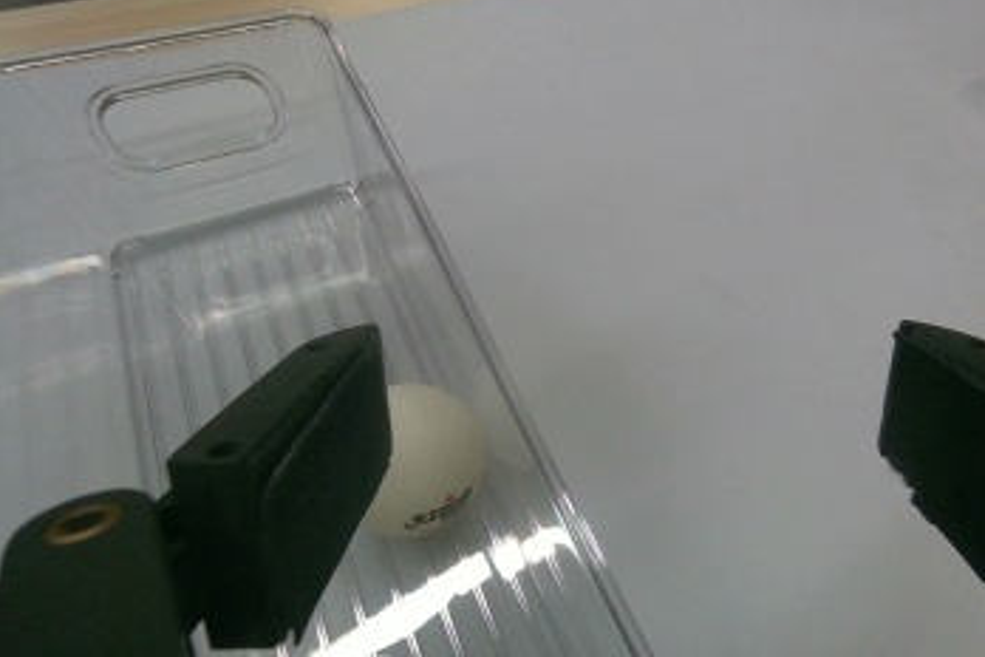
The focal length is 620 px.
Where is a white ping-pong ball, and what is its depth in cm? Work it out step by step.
Location: (425, 460)
Edge pixels: (417, 534), (442, 389)
Apparent span = sqrt((442 - 417)^2 + (534 - 389)^2) = 147 px
True span: about 3.8 cm
Distance = focal length * true span / apparent span = 620 * 3.8 / 147 = 16.0 cm
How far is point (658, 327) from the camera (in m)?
0.228
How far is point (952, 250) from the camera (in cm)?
26.2
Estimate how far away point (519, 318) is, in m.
0.225
